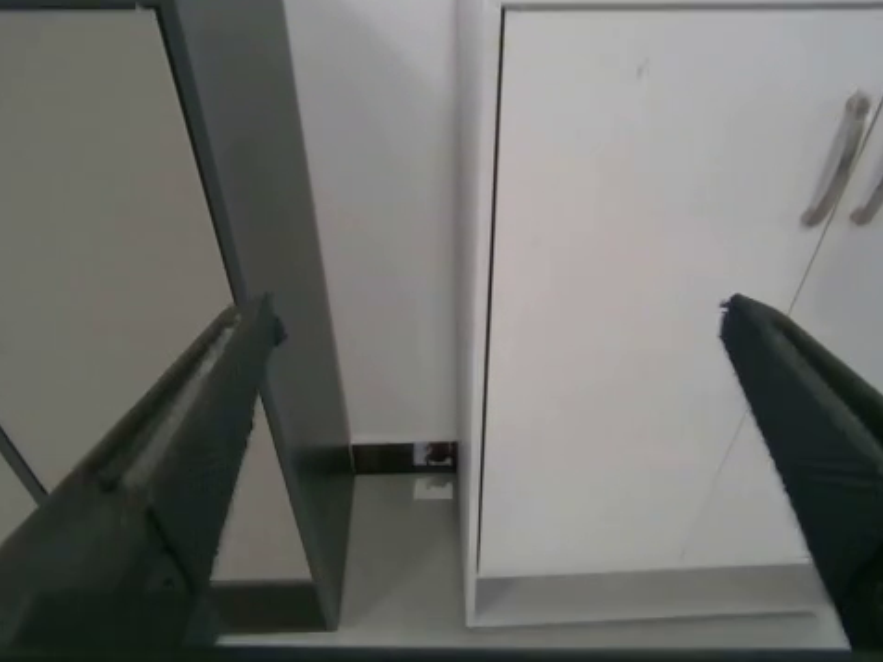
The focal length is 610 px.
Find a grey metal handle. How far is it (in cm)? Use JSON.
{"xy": [857, 104], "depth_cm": 29.8}
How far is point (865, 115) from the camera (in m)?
0.302
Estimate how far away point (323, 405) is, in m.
0.576
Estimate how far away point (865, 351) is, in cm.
40.9
